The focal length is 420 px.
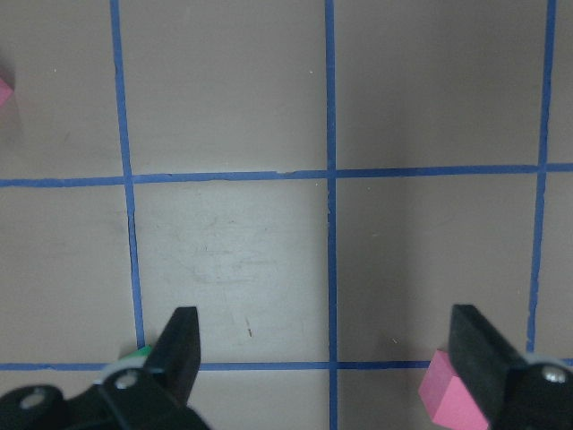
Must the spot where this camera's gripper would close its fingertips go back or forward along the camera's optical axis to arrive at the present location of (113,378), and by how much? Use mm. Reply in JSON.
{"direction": "back", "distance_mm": 61}

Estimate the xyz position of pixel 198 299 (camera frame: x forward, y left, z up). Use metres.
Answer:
(0.507, 0.116, -0.104)

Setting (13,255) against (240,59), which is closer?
(240,59)

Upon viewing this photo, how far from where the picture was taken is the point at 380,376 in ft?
1.69

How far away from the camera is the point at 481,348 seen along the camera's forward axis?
0.12 m

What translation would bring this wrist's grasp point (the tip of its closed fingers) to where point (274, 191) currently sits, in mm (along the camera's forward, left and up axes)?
(326, 34, 64)

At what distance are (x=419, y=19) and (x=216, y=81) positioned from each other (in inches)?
9.17

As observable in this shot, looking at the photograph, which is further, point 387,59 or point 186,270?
point 186,270

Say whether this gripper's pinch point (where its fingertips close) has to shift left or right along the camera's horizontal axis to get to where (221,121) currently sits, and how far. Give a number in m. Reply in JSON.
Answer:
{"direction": "left", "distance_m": 0.093}

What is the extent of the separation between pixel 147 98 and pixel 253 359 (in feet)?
1.10

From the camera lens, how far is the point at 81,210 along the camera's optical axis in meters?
0.49

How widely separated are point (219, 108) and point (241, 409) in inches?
14.55

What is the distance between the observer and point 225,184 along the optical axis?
486 millimetres

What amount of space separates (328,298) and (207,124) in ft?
0.81

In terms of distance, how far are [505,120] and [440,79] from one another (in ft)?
0.28

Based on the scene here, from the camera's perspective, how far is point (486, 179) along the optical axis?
476 mm

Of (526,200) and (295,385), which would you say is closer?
(526,200)

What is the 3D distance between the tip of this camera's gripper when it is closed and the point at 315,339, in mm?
369

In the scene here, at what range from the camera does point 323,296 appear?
19.76 inches

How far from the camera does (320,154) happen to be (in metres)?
0.48

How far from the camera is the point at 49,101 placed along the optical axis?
478 mm

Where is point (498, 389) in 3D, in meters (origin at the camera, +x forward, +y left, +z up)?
(0.109, -0.054, -0.046)

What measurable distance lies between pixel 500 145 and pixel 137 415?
0.48 metres

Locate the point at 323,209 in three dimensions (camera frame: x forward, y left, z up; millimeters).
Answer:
(487, -35, 5)

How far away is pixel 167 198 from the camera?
490mm
